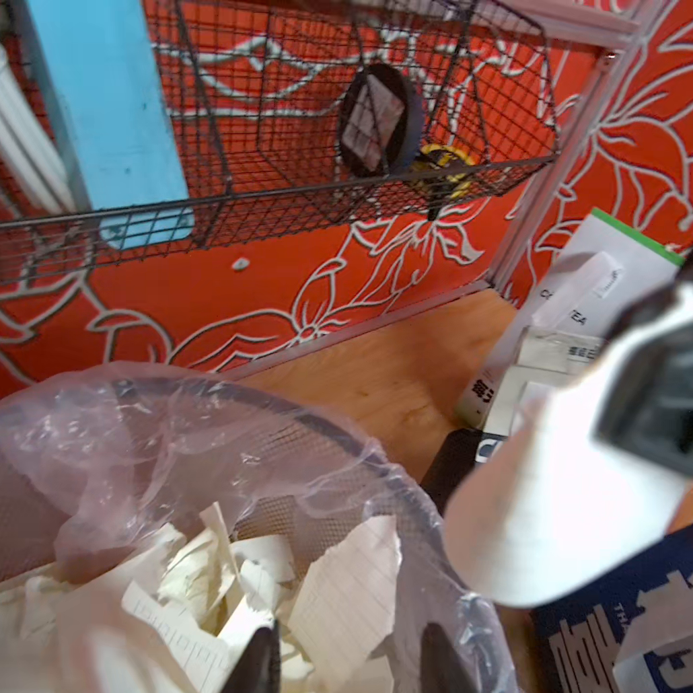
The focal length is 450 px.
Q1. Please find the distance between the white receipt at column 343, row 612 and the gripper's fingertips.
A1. The gap from the gripper tips to the white receipt at column 343, row 612 is around 114 millimeters.

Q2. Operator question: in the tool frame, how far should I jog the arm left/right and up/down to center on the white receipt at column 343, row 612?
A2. In the tool frame, pointing the fingers straight at the white receipt at column 343, row 612 calls for a shift of 2 millimeters left and 85 millimeters down.

